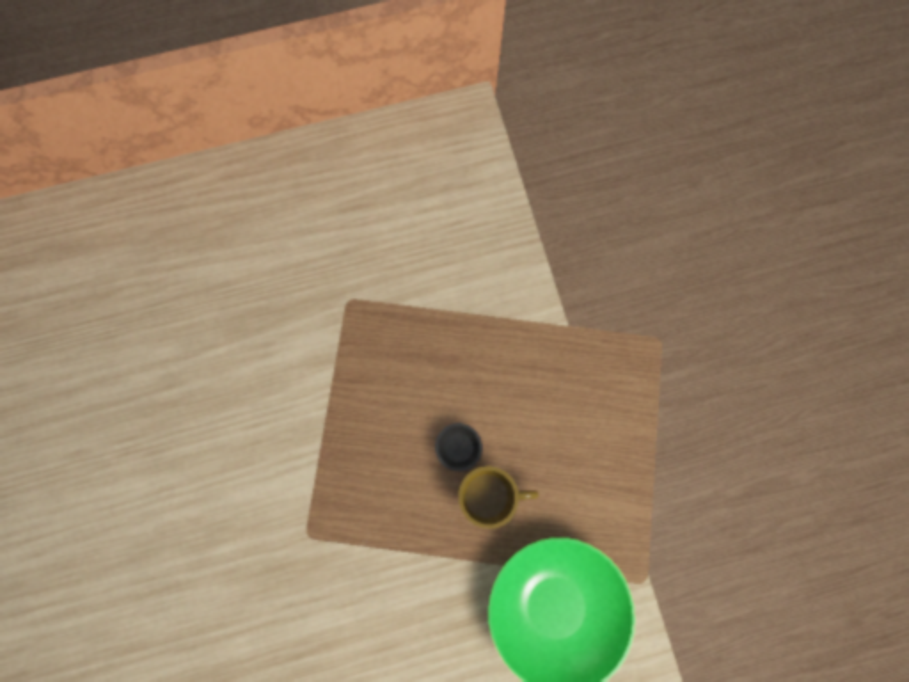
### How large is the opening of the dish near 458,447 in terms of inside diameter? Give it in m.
About 0.053 metres.

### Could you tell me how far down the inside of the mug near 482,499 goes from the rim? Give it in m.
About 0.056 metres.

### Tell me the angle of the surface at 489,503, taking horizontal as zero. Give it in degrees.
About 0°.

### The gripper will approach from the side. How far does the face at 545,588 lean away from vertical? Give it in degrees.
About 90°.

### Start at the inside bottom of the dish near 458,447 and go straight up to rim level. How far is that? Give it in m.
About 0.018 metres.

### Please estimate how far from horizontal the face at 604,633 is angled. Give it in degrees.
About 40°.

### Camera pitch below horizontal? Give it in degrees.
About 78°.

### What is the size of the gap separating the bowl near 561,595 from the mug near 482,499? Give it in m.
About 0.038 metres.

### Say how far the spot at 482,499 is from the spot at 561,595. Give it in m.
About 0.151 metres.

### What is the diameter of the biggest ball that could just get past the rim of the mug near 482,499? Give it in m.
About 0.063 metres.

